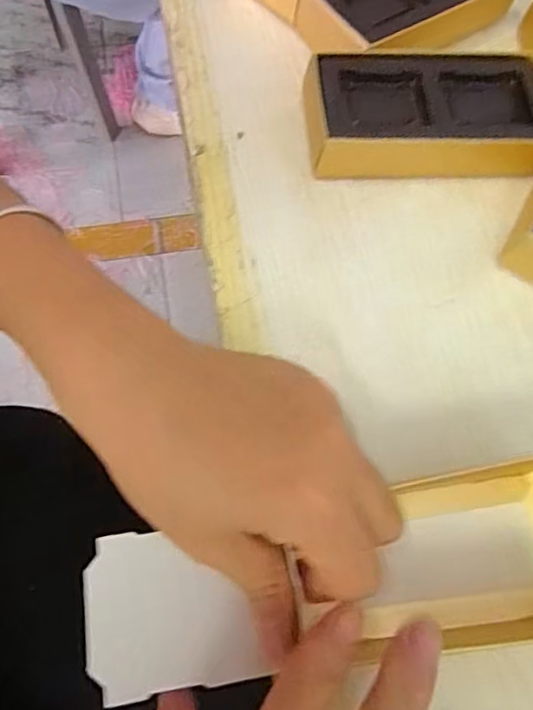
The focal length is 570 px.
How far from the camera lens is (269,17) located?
0.308 meters

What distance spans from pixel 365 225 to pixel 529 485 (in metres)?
0.131

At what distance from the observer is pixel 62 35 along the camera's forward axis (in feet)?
3.634

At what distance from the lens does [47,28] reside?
45.78 inches

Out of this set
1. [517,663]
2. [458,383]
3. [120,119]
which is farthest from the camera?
[120,119]

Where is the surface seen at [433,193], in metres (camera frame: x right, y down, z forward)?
(0.083, -0.084, 0.289)

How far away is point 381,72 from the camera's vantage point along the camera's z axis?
27.1 centimetres

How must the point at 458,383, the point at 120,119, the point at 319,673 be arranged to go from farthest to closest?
the point at 120,119 → the point at 458,383 → the point at 319,673

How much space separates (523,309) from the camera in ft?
0.901

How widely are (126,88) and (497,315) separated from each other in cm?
109.1

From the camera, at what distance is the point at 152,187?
1.094 metres

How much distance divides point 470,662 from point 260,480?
4.52 inches

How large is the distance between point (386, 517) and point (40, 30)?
135.2cm

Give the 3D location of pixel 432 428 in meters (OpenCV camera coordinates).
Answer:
(0.067, 0.027, 0.253)

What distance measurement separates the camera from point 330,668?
0.598 ft

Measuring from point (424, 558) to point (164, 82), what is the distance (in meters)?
0.974

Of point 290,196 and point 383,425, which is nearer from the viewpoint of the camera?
point 383,425

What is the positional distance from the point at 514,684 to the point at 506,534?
4.9 centimetres

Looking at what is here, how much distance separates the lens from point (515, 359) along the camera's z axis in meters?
0.267

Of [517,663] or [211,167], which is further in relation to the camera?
[211,167]

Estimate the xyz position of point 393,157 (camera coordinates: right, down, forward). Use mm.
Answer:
(60, -97, 270)

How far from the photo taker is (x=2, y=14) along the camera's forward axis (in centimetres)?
117.4

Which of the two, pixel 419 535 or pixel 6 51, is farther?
pixel 6 51
